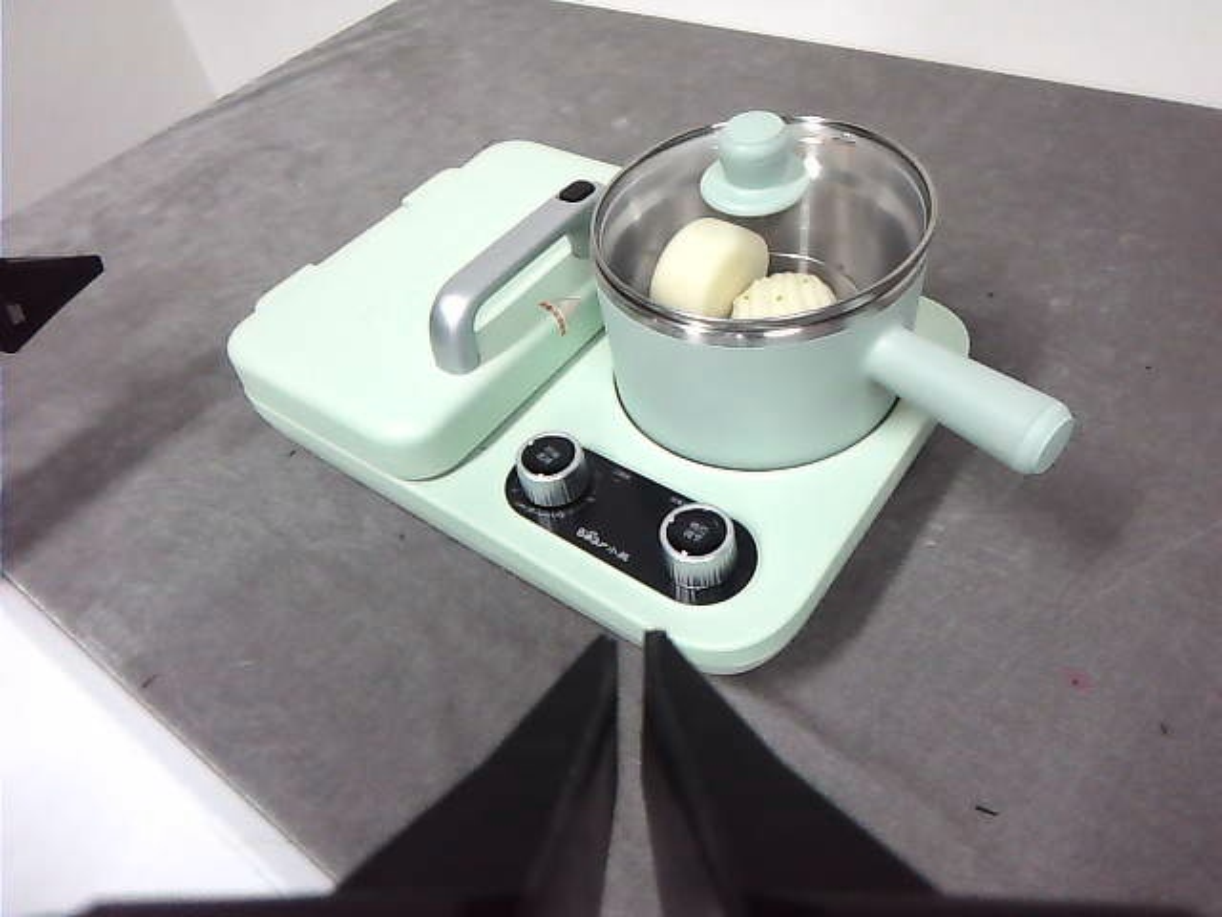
Input: What would you say the width of the handle at column 965, row 400 is? No need to be exact. Answer in a sentence.
Output: The breadth of the handle at column 965, row 400 is about 3 centimeters.
Input: Can you tell me whether the desk at column 1070, row 575 or the handle at column 965, row 400 is closer to the camera? Answer in a sentence.
Output: In the depth comparison of the desk at column 1070, row 575 and the handle at column 965, row 400, the closer one is the handle.
Input: I need the length of the handle at column 965, row 400. No need to be exact. Answer in a sentence.
Output: Along its longest axis, the handle at column 965, row 400 measures 9 centimeters.
Input: What's the z-distance of the steamer at column 764, row 365 from the camera? No need to be exact. Answer in a sentence.
Output: From the lens, the steamer at column 764, row 365 is about 36 centimeters away.
